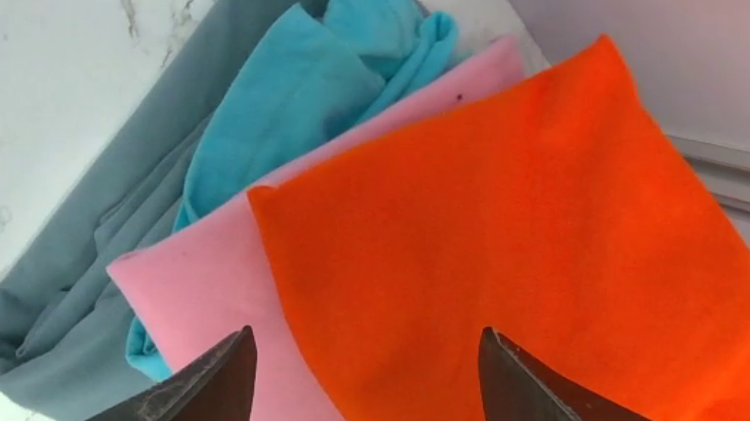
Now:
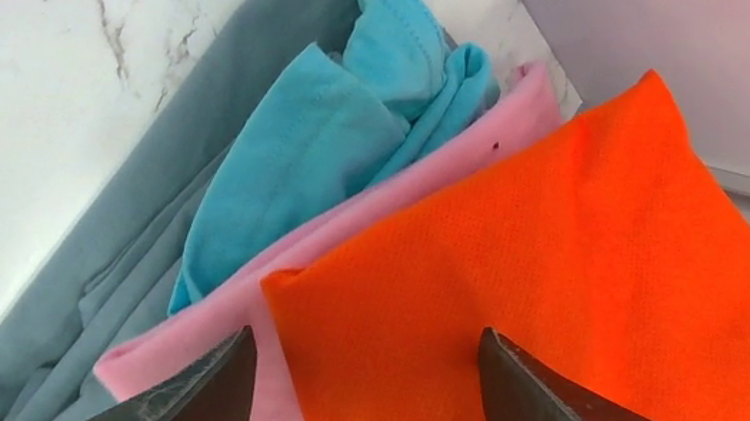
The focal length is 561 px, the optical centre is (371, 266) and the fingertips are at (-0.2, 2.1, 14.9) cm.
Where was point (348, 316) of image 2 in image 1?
[322, 230]
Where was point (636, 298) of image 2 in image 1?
[580, 227]
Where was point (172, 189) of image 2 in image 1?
[175, 136]
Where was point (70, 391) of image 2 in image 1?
[86, 306]
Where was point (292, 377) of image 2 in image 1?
[275, 284]
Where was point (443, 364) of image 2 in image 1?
[404, 271]
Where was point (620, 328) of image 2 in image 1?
[565, 252]
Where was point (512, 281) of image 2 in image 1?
[468, 207]
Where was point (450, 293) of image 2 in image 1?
[413, 214]
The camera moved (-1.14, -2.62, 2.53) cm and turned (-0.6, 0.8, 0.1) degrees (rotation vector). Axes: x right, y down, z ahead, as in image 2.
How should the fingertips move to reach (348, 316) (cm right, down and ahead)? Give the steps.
Match in image 1: (322, 230)
Lens distortion: small
Without the rotation = (322, 230) rotated by (0.6, -0.8, -0.1) degrees = (314, 224)
Disparity in y = 224 - 316 = -92 px
Pixels from centre = 224 - 266 = -42 px
Depth = (focal length * move down - pixels from centre * move ahead) / disparity = (561 * (-2.62) - (-42) * 2.53) / (-92) = (-1469.82 - (-106.26)) / (-92) = -1363.56 / (-92) = 14.8 cm
Right of the camera = (x - centre x) * depth / focal length = (348 - 371) * 14.8 / 561 = -0.6 cm
Down from the camera = (y - centre y) * depth / focal length = (316 - 266) * 14.8 / 561 = 1.3 cm
From the fingertips = (right, down, depth) - fingertips = (-0.6, 1.3, 14.8) - (-0.2, 2.1, 14.9) = (-0.4, -0.8, -0.1) cm
Is that point where the fingertips would close? maybe
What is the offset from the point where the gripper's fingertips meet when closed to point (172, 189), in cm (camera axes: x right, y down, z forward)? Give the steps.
Match in image 1: (175, 136)
Lens distortion: small
Without the rotation = (175, 136) rotated by (0.6, -0.8, -0.1) degrees = (165, 129)
Disparity in y = 129 - 189 = -60 px
Pixels from centre = 129 - 266 = -137 px
Depth = (focal length * move down - pixels from centre * move ahead) / disparity = (561 * (-2.62) - (-137) * 2.53) / (-60) = (-1469.82 - (-346.61)) / (-60) = -1123.21 / (-60) = 18.7 cm
Right of the camera = (x - centre x) * depth / focal length = (172 - 371) * 18.7 / 561 = -6.6 cm
Down from the camera = (y - centre y) * depth / focal length = (189 - 266) * 18.7 / 561 = -2.6 cm
From the fingertips = (right, down, depth) - fingertips = (-6.6, -2.6, 18.7) - (-0.2, 2.1, 14.9) = (-6.4, -4.7, 3.8) cm
Is that point where the fingertips would close? no
